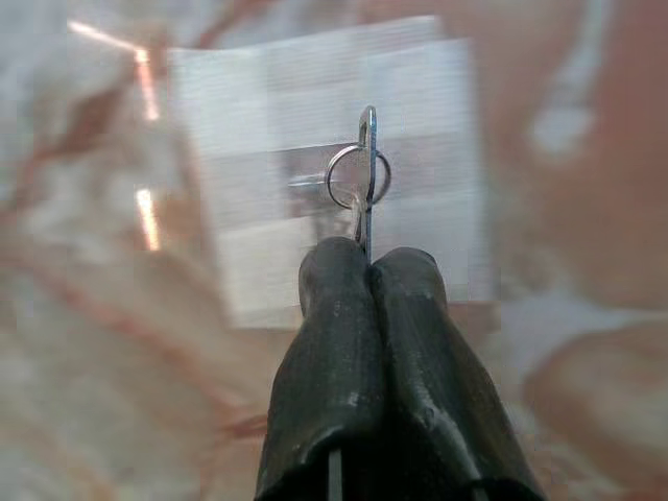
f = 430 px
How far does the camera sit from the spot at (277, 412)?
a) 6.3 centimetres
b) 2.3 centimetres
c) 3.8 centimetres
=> a
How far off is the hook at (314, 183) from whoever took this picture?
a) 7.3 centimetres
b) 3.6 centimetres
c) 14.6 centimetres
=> c
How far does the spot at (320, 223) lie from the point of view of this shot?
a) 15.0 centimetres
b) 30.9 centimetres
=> a
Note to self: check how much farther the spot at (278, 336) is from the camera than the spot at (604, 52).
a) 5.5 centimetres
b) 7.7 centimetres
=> a
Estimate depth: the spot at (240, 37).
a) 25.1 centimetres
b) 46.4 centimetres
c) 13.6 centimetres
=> c
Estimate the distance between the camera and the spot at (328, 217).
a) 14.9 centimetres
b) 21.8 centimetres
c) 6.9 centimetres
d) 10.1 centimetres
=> a
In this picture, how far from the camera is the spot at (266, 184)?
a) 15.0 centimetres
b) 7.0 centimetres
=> a
